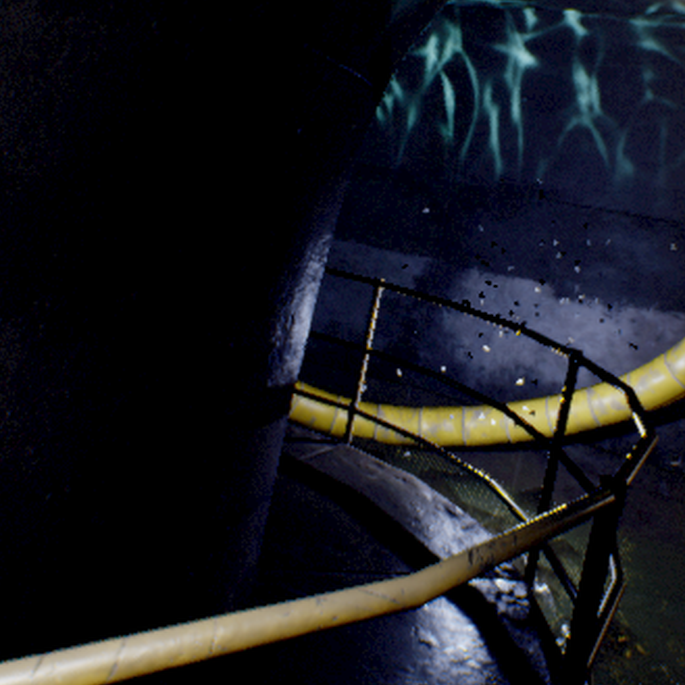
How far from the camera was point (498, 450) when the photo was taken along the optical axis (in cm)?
739

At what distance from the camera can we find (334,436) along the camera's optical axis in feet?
24.4

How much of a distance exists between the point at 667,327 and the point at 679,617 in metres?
2.66

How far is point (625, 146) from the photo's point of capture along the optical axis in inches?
244

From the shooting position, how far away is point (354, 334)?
330 inches

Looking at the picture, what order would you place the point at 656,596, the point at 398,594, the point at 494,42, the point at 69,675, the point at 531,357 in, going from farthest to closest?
the point at 531,357
the point at 494,42
the point at 656,596
the point at 398,594
the point at 69,675

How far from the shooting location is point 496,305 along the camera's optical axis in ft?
24.8

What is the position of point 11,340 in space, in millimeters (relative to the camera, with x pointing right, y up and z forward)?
(-868, 27, 2017)

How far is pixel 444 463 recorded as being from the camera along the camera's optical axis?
7332 millimetres

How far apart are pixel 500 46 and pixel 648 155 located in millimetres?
1850

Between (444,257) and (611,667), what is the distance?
4692 millimetres

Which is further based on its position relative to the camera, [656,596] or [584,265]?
[584,265]

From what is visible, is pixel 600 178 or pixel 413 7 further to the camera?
pixel 600 178

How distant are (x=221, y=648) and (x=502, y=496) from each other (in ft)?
10.8

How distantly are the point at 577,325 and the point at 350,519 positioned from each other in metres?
4.08

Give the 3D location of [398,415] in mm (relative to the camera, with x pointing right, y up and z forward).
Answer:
(664, -745, 7332)

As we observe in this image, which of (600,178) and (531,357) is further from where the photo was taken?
(531,357)

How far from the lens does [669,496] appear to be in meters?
6.57

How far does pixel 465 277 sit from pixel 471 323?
1.79 feet

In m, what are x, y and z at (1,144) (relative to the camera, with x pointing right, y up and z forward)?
(-0.86, 0.53, 1.85)

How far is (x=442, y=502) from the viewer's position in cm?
442

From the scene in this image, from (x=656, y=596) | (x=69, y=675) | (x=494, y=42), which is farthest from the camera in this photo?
(x=494, y=42)

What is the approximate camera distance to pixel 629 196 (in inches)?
252
